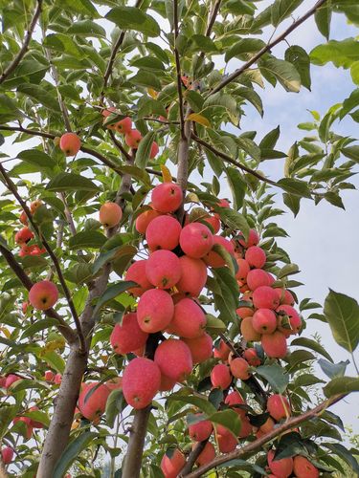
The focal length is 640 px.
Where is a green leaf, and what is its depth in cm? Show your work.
Position in the image: (133, 20)
Edges: (109, 11), (160, 30)
Apparent span = √((160 − 109)² + (30 − 11)²) = 54 px
Actual span ≈ 6.0 cm
Distance from the camera = focal length × actual span / apparent span = 640 × 6.0 / 54 = 71.1 cm
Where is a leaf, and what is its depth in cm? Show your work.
Position in the image: (71, 184)
Edges: (48, 183), (98, 186)
Apparent span = √((98 − 48)² + (186 − 183)²) = 50 px
Actual span ≈ 6.1 cm
Distance from the camera = focal length × actual span / apparent span = 640 × 6.1 / 50 = 78.1 cm
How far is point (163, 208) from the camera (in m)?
0.684
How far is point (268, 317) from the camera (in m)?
0.908
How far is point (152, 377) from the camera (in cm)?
60.4
